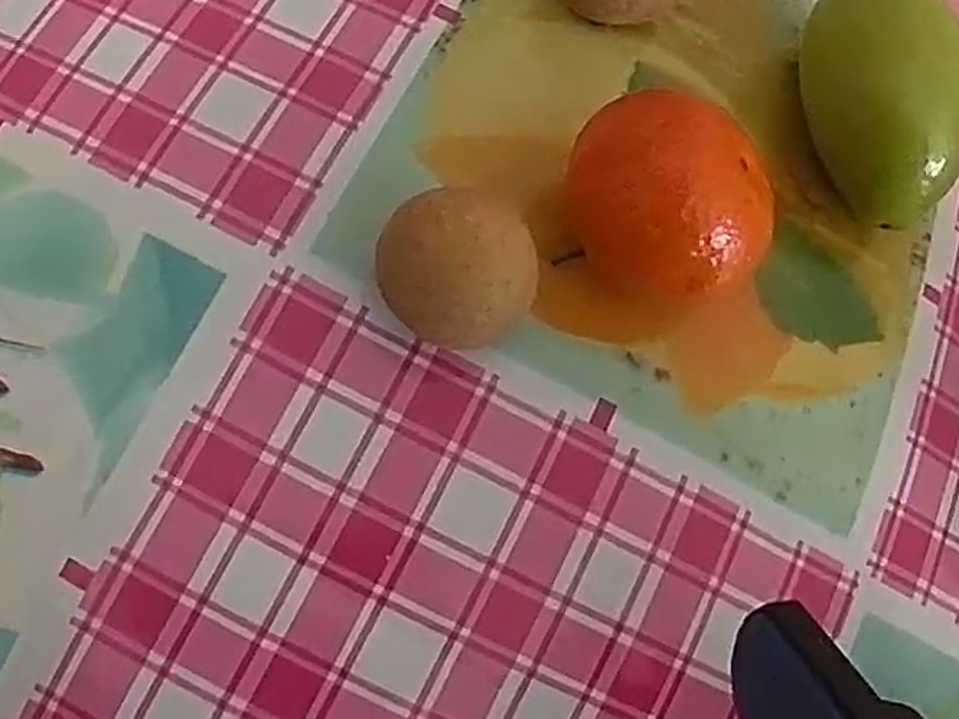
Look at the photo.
To end up at the small round tan fruit @ (457, 265), should the orange tomato-like fruit @ (665, 180) be nudged left or right? left
Fingers open to 4 centimetres. Is the small round tan fruit @ (457, 265) too wide for them? True or false? false
